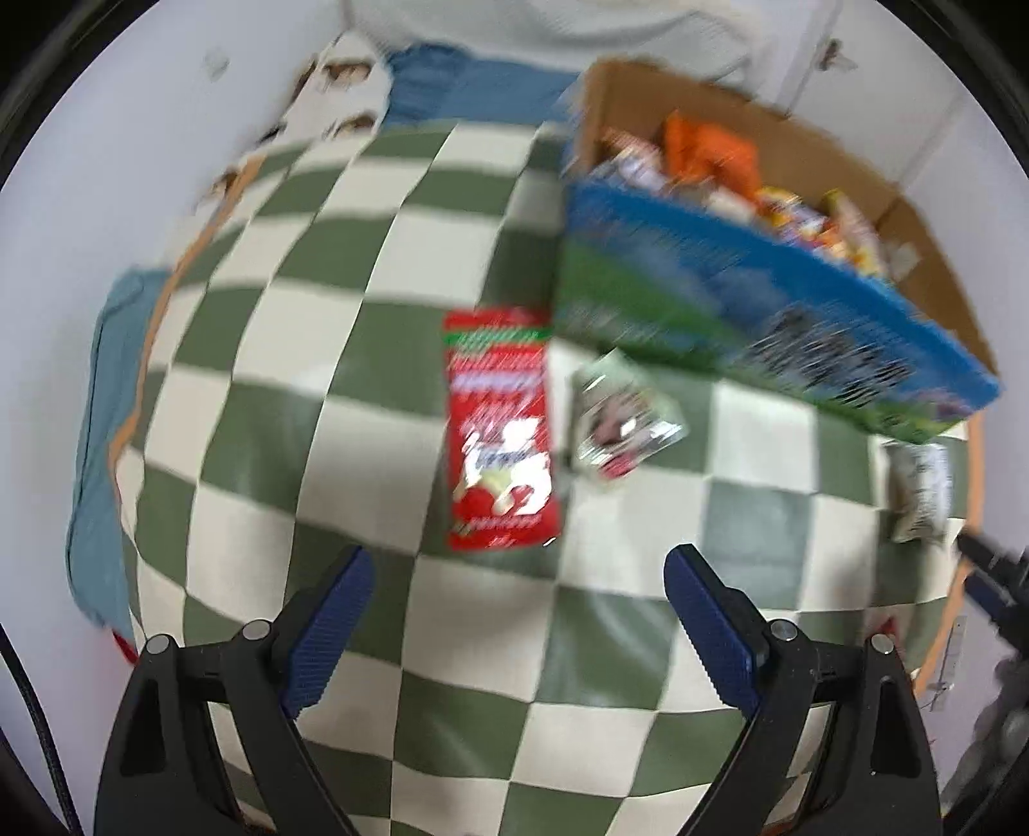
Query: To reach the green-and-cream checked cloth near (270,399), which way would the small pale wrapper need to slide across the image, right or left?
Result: left
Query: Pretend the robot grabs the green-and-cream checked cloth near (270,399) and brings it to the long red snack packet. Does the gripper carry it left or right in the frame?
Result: right
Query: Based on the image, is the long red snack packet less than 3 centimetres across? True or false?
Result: false
